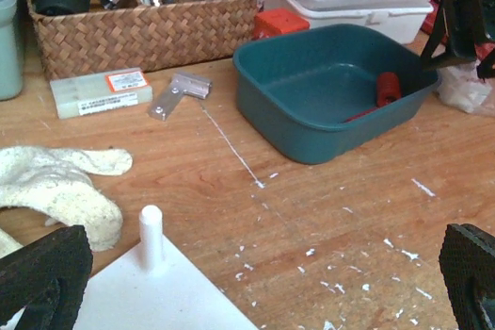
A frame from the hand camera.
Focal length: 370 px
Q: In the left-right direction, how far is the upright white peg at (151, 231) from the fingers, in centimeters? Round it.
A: left: 7 cm
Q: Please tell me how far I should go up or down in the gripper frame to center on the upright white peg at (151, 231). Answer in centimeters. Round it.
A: down: 9 cm
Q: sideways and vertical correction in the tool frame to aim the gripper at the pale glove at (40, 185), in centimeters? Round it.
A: left: 15 cm, then down: 8 cm
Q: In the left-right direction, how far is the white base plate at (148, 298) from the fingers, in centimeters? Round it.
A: left: 8 cm
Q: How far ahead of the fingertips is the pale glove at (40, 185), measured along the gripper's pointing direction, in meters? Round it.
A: 0.13 m
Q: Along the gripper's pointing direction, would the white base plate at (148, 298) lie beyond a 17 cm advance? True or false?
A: false
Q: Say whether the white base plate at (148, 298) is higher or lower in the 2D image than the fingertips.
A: lower
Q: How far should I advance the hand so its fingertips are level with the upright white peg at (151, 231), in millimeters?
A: 98 mm
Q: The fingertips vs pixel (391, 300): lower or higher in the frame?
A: higher
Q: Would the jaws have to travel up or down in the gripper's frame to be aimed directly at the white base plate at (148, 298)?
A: down
